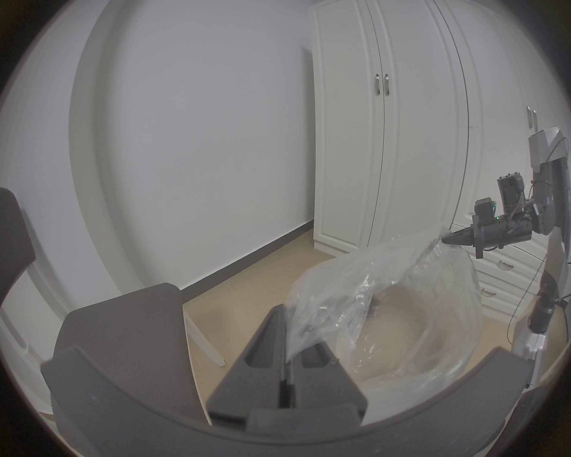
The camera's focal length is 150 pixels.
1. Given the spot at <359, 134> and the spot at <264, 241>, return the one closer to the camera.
the spot at <359, 134>
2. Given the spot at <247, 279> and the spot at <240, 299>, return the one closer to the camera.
the spot at <240, 299>
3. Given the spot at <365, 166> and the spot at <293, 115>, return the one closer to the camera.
the spot at <365, 166>
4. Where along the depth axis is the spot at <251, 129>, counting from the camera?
73.8 cm
